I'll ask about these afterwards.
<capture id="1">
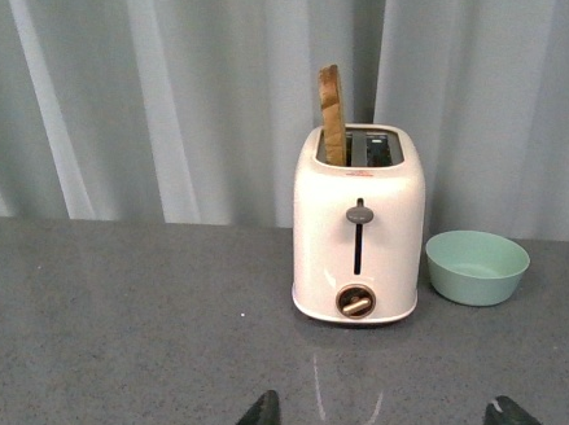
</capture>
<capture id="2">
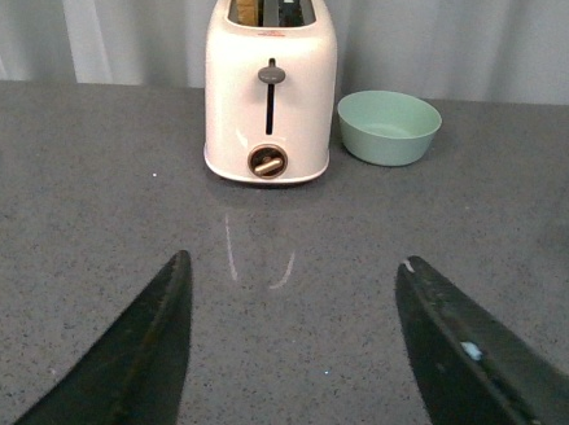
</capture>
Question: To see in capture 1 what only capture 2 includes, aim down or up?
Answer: Down

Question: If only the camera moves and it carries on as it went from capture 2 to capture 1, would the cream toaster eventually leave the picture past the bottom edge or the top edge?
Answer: The bottom edge

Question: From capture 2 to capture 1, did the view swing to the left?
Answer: Yes

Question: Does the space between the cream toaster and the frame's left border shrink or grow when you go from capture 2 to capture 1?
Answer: Grow

